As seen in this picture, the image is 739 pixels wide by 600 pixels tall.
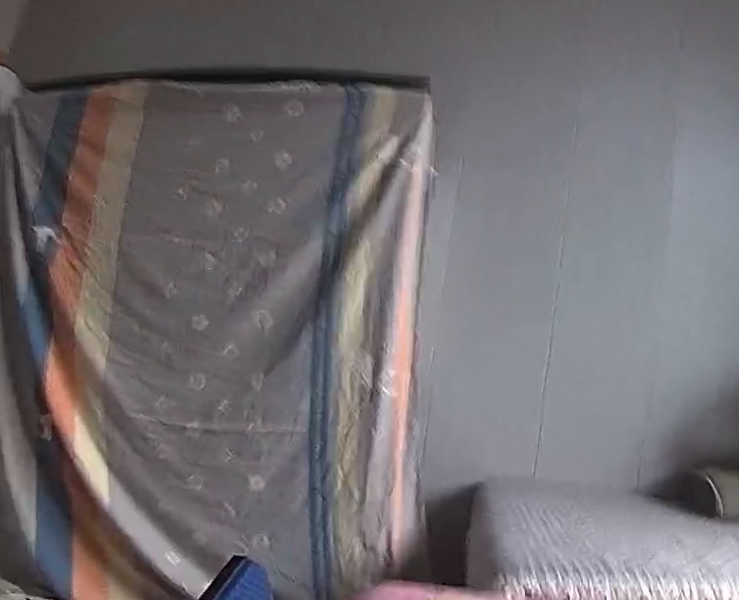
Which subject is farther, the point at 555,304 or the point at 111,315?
the point at 555,304

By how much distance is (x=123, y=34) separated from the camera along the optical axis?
2.312m

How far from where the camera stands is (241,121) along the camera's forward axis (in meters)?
1.690

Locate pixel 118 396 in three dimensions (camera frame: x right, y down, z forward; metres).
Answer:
(-0.749, 0.249, 1.650)

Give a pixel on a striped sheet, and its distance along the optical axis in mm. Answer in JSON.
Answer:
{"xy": [204, 350], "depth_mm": 1634}

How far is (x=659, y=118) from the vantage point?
206.3 cm

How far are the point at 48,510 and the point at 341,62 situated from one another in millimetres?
1844

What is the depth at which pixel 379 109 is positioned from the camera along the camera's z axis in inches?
64.79

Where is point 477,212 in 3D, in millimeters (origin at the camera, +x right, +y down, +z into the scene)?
(373, -313, 2106)

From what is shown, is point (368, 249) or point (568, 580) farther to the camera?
point (368, 249)

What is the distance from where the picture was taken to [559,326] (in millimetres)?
2040

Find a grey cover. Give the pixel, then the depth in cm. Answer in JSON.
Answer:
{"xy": [675, 546], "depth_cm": 132.1}

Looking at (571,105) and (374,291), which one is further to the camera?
(571,105)

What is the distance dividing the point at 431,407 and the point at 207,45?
168.6 centimetres

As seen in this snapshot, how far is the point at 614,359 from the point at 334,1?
5.832ft

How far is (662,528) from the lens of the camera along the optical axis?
1.477 metres

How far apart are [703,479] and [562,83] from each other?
1554mm

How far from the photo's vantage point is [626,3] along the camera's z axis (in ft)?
6.951

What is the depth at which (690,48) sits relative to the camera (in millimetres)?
2073
